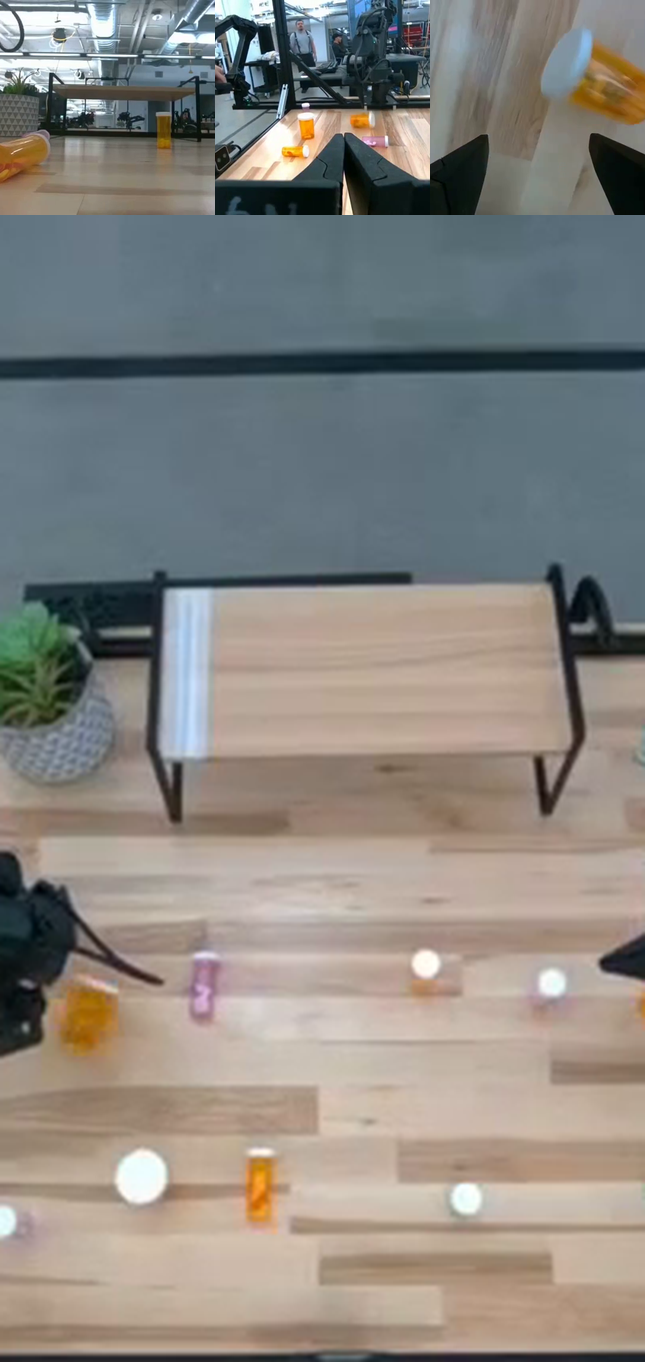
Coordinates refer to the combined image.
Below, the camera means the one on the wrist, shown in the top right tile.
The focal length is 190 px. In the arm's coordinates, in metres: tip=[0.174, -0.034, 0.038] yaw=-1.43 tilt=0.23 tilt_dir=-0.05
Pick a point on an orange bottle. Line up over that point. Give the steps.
Orange bottle: at (615, 89)
Spot straight below the gripper: (531, 124)
Gap right in the image ≈ 0.051 m
Gap up in the image ≈ 0.030 m
Image right, in the arm's axes = (cos(yaw), sin(yaw)) = (cos(-1.43), sin(-1.43)) = (0.140, -0.990)
Image up, in the arm's axes = (-sin(yaw), cos(yaw)) = (0.990, 0.140)
Move = gap right × image right + gap up × image up = 0.051 × (0.140, -0.990) + 0.030 × (0.990, 0.140) = (0.037, -0.046) m
Target = tip + move = (0.174, -0.034) + (0.037, -0.046) = (0.211, -0.080) m
Distance to move = √(0.037² + (-0.046)²) = 0.059 m
Lined up before the move (within 0.02 m)? 0.059 ≥ 0.02, so no
